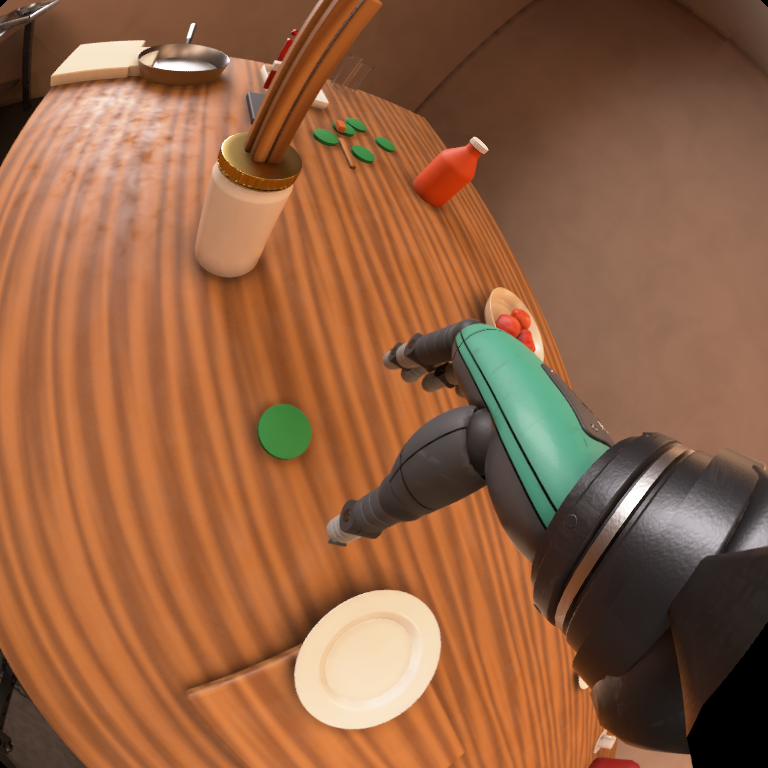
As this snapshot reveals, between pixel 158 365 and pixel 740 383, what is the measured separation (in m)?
2.678

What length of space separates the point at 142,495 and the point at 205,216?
32.4 centimetres

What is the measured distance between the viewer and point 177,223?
373 millimetres

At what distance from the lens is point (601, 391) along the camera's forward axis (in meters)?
2.012

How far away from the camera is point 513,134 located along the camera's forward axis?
1.999 meters

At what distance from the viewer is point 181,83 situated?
0.423 meters

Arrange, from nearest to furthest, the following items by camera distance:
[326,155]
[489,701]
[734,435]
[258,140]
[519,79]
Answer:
[258,140], [489,701], [326,155], [734,435], [519,79]

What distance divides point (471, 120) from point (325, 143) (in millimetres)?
2639

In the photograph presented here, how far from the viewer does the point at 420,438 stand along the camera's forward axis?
0.107 metres

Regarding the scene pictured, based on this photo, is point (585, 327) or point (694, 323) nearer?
point (694, 323)

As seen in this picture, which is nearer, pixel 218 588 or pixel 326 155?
pixel 218 588

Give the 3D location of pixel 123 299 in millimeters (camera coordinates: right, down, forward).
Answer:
(-327, -106, 305)

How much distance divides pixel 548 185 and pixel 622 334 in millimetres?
1253

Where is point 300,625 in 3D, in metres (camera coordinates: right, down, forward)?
(-0.101, 0.293, 0.308)

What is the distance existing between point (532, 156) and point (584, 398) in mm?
1963

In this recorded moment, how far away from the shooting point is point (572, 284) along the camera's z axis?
2033 mm

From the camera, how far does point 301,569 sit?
338 millimetres

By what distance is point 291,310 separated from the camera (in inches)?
17.51

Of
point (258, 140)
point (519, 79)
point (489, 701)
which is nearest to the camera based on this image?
point (258, 140)

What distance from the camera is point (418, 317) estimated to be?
594mm

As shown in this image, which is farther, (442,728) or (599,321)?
(599,321)

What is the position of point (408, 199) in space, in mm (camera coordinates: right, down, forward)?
(62, -467, 729)

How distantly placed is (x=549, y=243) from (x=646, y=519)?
2618mm
